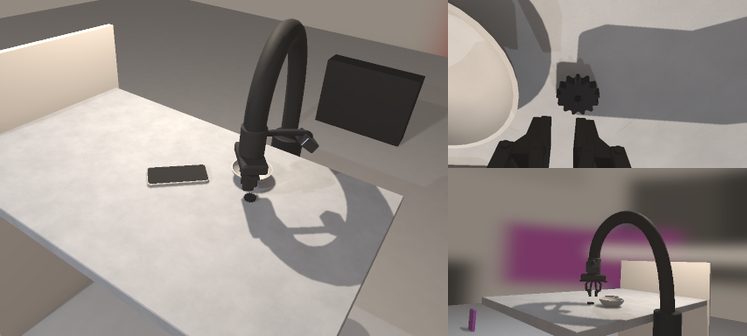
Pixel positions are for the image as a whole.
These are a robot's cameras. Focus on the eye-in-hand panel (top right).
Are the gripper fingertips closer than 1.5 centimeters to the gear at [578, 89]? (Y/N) N
